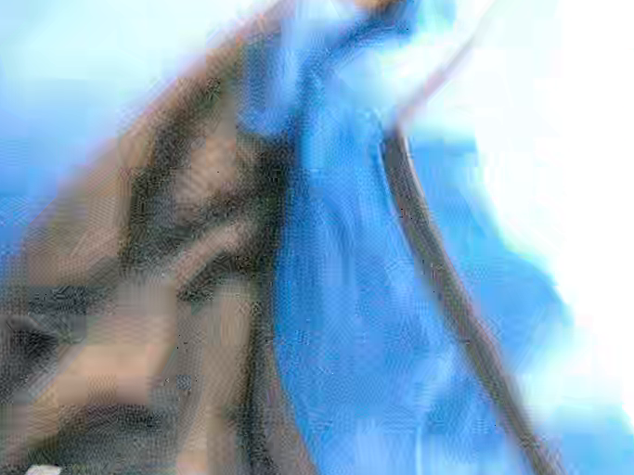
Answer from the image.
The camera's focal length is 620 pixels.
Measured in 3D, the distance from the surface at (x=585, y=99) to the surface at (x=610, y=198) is 80 millimetres.
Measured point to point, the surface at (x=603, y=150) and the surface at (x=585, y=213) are 52 millimetres apart.
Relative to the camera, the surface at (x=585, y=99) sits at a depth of 529 millimetres.
